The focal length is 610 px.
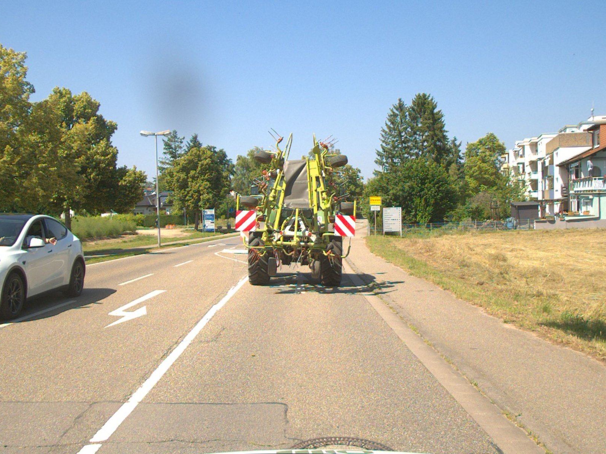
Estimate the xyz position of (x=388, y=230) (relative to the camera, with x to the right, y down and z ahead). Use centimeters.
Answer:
(664, 24, 4792)

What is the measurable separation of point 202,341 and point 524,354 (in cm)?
398

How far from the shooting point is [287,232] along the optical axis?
1307 centimetres

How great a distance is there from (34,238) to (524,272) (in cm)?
1587

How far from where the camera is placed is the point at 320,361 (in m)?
6.91

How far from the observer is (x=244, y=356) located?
23.2ft

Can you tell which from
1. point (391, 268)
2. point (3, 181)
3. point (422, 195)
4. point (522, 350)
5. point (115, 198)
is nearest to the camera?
point (522, 350)

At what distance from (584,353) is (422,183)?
47752 mm

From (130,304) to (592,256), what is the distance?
24056 millimetres

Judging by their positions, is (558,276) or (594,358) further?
(558,276)

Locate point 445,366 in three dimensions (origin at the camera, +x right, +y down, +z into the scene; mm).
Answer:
(1557, 1451, 6696)

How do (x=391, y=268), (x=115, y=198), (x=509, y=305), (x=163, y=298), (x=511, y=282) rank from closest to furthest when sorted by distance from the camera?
(x=509, y=305)
(x=163, y=298)
(x=511, y=282)
(x=391, y=268)
(x=115, y=198)

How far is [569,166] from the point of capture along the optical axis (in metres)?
60.2

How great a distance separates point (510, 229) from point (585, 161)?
10.6 m

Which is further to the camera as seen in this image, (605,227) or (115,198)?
(605,227)

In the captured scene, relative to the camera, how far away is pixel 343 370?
6515 millimetres

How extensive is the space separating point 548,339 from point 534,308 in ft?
13.1

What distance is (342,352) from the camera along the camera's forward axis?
736cm

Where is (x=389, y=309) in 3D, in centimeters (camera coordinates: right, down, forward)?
(156, 143, 1113)

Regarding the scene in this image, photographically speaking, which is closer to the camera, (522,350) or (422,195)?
(522,350)

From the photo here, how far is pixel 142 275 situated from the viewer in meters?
17.5

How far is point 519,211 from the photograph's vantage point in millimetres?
49495

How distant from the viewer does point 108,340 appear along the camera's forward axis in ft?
26.3
